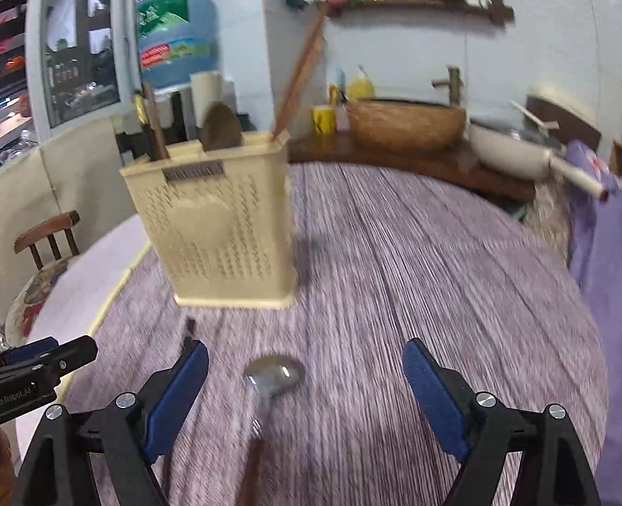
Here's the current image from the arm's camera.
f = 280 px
Operator: Of the spoon at (274, 374) and point (277, 277), which one is farther from the camera? Answer in a sentence.
Robot: Point (277, 277) is the farther one.
Operator: Check: the cream holder at (217, 231) nearer than 0.1 metres to camera?
Robot: nope
Operator: Tell me the distance from the viewpoint to point (218, 126). Tell me briefly.
Robot: Roughly 0.206 metres.
Operator: depth of point (132, 170)
Tell me briefly.
Robot: Close to 0.192 metres.
Operator: For my depth test, please say which of point (388, 296) and point (496, 102) is the farther object. Answer in a sentence.
Robot: That would be point (496, 102).
Operator: Work out how far point (305, 68) is from the camera's viewpoint. Answer in a sentence.
Robot: Its depth is about 0.216 metres.
